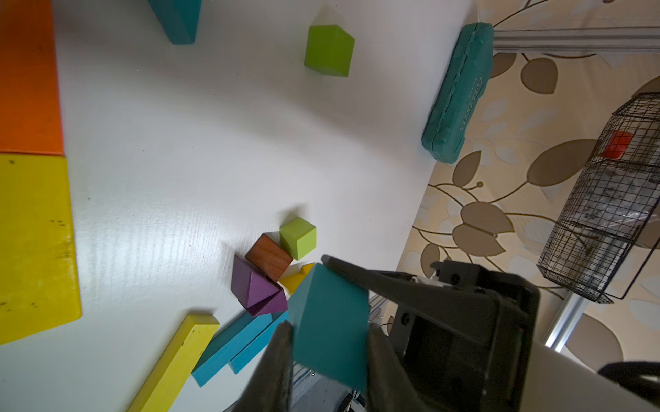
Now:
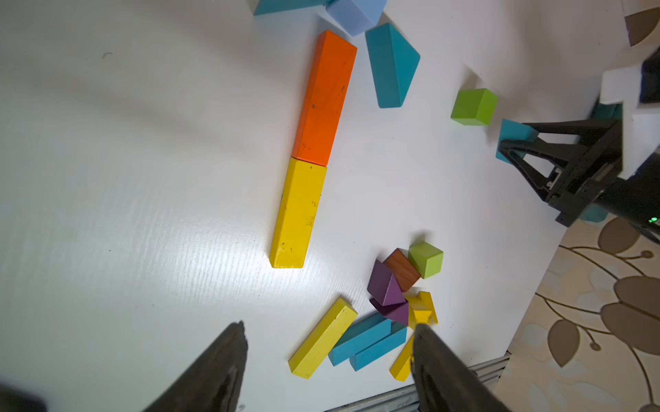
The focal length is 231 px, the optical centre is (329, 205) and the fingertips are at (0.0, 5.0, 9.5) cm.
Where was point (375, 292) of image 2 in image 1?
[239, 292]
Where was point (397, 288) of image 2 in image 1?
[265, 282]
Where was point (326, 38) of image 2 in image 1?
out of view
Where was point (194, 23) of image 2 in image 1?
out of view
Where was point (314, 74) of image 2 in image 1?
out of view
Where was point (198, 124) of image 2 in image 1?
out of view
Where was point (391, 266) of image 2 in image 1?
[257, 257]
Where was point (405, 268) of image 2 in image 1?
[274, 255]
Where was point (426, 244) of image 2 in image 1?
[299, 220]
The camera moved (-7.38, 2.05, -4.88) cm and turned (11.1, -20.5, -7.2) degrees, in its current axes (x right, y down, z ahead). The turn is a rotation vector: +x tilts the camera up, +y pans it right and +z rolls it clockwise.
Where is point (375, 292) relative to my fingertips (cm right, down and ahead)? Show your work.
In image 1: (239, 292)
Lens distortion: small
Corrected for the turn = (239, 292) rotated by (-11.1, 20.5, 7.2) degrees = (309, 331)
Shift in x = 309 - 375 = -66 px
Pixels from centre = 309 - 329 = -20 px
Depth = (focal length · move right - pixels from centre · move ahead) / shift = (231 · (-7.38) - (-20) · (-4.88)) / (-66) = (-1704.78 - 97.6) / (-66) = -1802.38 / (-66) = 27.3 cm
Right of the camera ≈ 5.5 cm
Down from the camera ≈ 9.6 cm
From the fingertips = (right, down, depth) - fingertips = (5.5, 9.6, 27.3) - (0.0, 5.0, 9.5) = (5.5, 4.6, 17.8) cm
Between the fingers? no
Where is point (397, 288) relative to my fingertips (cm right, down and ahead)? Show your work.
In image 1: (265, 282)
Lens distortion: small
Corrected for the turn = (265, 282) rotated by (-11.1, 20.5, 7.2) degrees = (335, 327)
Shift in x = 335 - 397 = -62 px
Pixels from centre = 335 - 329 = 6 px
Depth = (focal length · move right - pixels from centre · move ahead) / shift = (231 · (-7.38) - 6 · (-4.88)) / (-62) = (-1704.78 - (-29.28)) / (-62) = -1675.5 / (-62) = 27.0 cm
Right of the camera ≈ 8.0 cm
Down from the camera ≈ 9.1 cm
From the fingertips = (right, down, depth) - fingertips = (8.0, 9.1, 27.0) - (0.0, 5.0, 9.5) = (8.0, 4.1, 17.5) cm
Between the fingers? no
